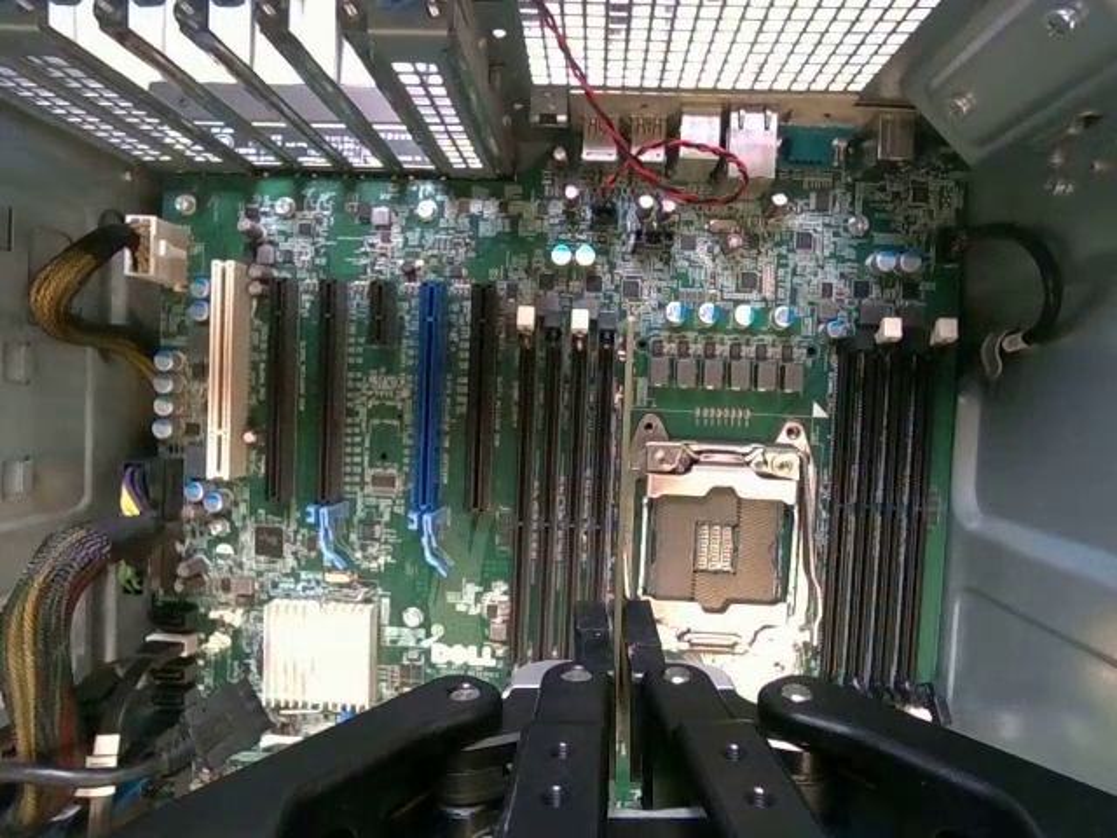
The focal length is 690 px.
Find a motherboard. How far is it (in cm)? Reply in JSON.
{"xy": [463, 411], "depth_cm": 27.8}
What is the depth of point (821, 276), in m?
0.269
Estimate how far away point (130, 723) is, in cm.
25.6
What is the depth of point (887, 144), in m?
0.243
